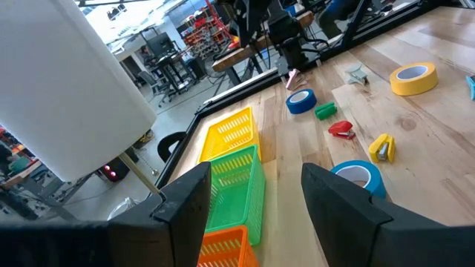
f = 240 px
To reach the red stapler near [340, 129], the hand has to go right.
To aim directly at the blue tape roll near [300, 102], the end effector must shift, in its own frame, down.
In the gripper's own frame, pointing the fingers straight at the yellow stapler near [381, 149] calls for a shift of 17.0 cm to the right and 6.4 cm down.
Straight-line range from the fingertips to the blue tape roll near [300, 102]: 41.7 cm.
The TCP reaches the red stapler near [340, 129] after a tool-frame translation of 14.5 cm to the right, 6.2 cm down and 25.6 cm forward.
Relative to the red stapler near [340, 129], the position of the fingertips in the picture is lower.
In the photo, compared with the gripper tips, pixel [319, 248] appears lower.
